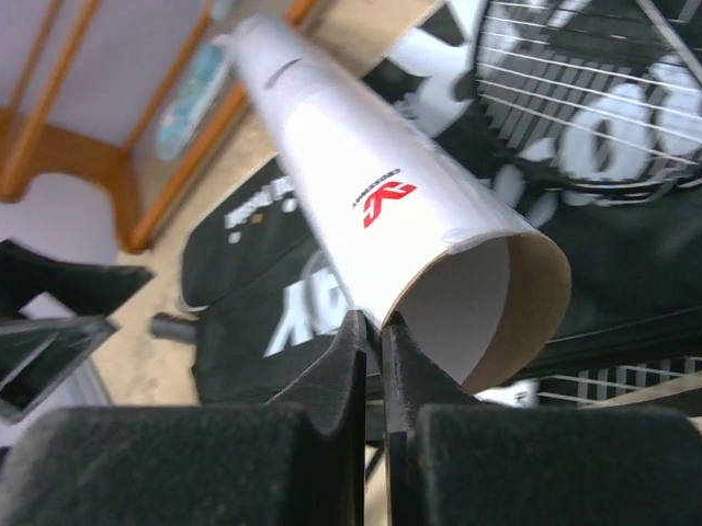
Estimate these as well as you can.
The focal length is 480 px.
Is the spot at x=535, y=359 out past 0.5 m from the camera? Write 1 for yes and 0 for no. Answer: 0
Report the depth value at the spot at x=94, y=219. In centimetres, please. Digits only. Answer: 71.8
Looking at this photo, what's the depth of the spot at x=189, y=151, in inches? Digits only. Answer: 21.8
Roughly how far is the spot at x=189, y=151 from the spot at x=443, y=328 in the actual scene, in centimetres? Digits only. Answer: 46.5
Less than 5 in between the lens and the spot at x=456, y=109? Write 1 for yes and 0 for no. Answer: 0
